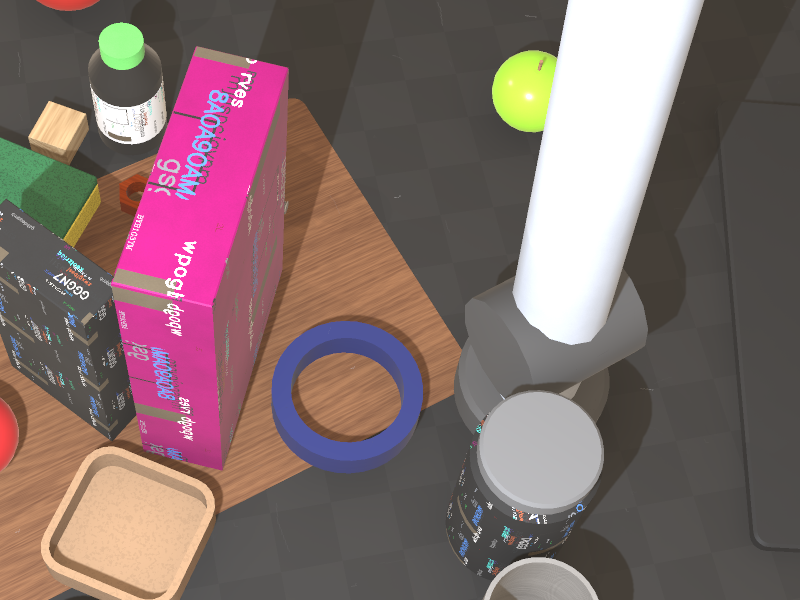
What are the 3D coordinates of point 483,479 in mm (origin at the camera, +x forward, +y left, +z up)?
(836, -48, -103)

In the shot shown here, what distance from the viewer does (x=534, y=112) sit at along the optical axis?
1066mm

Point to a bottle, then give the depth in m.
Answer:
[127,91], 1.000 m

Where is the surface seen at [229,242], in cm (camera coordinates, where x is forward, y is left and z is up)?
(76.4, 9.0, 3.0)

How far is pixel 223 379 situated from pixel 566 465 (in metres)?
0.21

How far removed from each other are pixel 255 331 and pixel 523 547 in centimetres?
23.0

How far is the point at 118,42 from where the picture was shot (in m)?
0.98

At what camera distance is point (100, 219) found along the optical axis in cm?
104.0

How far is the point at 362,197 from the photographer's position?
1.07 metres

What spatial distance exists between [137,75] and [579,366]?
367 millimetres

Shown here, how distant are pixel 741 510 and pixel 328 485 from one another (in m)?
0.28

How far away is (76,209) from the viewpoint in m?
1.00

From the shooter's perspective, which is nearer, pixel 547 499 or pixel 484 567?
pixel 547 499

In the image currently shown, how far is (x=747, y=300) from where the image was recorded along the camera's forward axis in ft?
3.42

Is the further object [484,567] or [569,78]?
[484,567]

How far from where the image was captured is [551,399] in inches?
33.26

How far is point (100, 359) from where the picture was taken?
0.86 metres

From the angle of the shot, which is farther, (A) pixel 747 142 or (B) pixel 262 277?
(A) pixel 747 142
